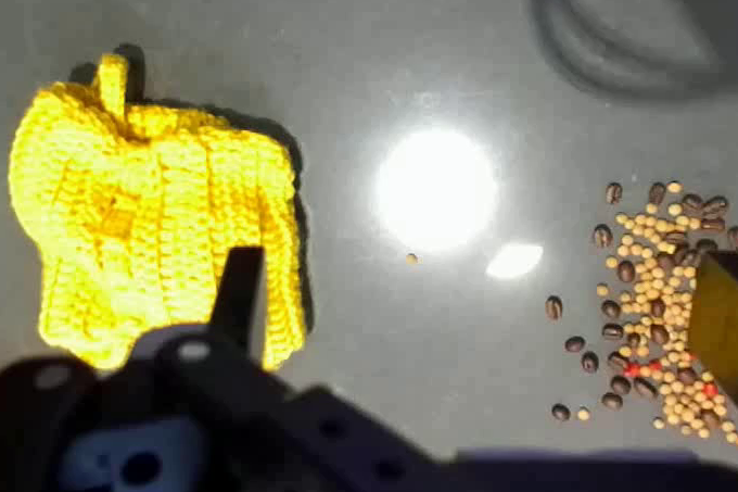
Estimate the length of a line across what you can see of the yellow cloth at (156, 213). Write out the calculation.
Real size ≈ 15.4 cm
Edge pixels: (21, 222), (293, 204)
Size in pixels = √((293 - 21)² + (222 - 204)²) = 273 px
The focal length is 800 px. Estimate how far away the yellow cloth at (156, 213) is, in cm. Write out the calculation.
Depth = focal length · real size / size in pixels = 800 · 15.4 / 273 = 45.1 cm
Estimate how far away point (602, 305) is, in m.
0.42
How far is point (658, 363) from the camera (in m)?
0.42
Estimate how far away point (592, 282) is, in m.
0.42
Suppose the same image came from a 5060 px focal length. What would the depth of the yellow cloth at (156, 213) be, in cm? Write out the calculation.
Depth = focal length · real size / size in pixels = 5060 · 15.4 / 273 = 285.4 cm
